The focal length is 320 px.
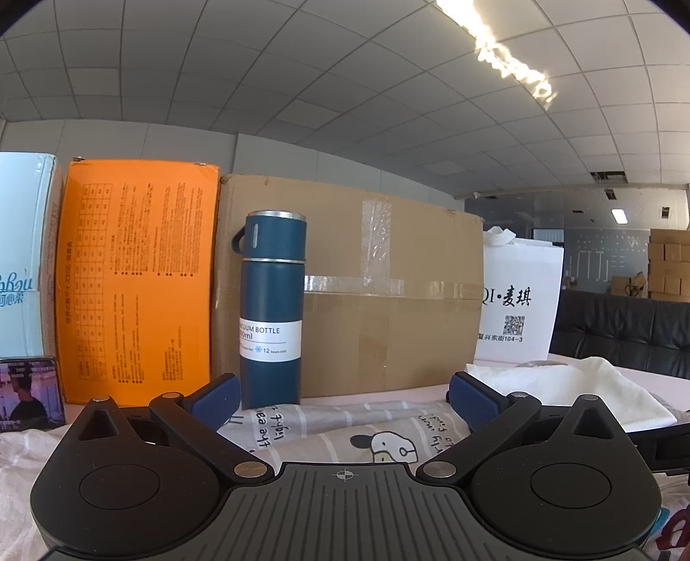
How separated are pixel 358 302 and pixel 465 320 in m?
0.19

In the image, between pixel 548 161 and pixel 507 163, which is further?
pixel 507 163

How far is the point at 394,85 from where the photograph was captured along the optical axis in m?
2.43

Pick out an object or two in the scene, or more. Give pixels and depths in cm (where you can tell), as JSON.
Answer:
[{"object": "pale blue box", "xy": [22, 268]}, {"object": "printed cloth", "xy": [345, 427]}, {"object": "orange box", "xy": [134, 281], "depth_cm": 29.7}, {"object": "blue vacuum bottle", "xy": [272, 311], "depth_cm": 29.7}, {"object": "brown cardboard box", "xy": [388, 302], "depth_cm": 43.5}]

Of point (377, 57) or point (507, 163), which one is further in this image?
point (507, 163)

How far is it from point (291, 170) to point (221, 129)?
43.61 inches

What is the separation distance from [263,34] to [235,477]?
2647 mm

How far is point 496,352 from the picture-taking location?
0.62 metres

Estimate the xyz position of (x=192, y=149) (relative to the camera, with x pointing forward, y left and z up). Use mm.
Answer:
(3321, 1875, 1810)

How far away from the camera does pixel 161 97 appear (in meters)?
2.45

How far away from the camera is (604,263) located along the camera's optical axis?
4.86 meters

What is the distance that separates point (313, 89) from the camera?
2607 millimetres

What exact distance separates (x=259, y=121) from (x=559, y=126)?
3.36 m

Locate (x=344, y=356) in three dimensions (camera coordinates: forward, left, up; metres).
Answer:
(0.420, 0.002, -0.077)

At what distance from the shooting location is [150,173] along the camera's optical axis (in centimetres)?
29.4

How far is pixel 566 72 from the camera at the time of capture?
1605 mm

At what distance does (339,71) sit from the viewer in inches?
89.57

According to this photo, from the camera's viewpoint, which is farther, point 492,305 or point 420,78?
point 420,78
